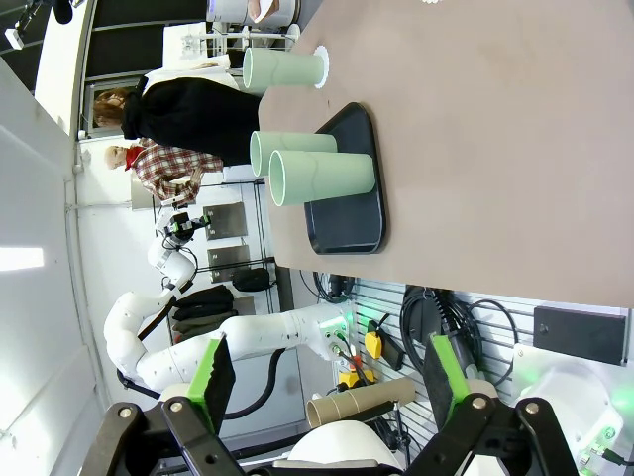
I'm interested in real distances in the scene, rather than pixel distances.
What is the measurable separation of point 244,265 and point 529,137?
4.357 meters

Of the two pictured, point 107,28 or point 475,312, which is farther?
point 107,28

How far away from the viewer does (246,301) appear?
4533 mm

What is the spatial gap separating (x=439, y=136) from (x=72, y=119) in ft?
14.596

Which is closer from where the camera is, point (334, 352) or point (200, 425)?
point (200, 425)

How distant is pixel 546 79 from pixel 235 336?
897 millimetres

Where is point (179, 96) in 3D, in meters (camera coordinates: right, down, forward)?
(-0.773, -0.858, 1.799)

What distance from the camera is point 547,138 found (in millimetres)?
278

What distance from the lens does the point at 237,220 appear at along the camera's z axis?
4.489 meters

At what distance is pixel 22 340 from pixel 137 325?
2.056 m

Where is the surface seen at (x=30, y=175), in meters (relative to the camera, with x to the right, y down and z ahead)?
(-2.607, -0.672, 2.469)

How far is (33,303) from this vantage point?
2.358 meters

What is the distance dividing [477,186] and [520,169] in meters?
0.064

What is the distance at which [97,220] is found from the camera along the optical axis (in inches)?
148.79

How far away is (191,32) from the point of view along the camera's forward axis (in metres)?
2.706

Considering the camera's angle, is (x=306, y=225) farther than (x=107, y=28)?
No

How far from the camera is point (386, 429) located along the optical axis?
85.9cm

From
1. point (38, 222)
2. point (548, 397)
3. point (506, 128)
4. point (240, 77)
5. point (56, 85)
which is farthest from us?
point (56, 85)

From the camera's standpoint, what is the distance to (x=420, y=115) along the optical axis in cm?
44.5

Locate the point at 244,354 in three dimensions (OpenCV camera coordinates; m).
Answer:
(-0.204, 0.295, 0.965)

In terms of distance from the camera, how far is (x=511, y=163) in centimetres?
32.5

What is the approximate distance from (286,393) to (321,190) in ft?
14.609

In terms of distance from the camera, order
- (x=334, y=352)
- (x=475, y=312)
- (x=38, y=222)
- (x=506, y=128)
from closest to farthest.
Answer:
(x=506, y=128) < (x=475, y=312) < (x=334, y=352) < (x=38, y=222)
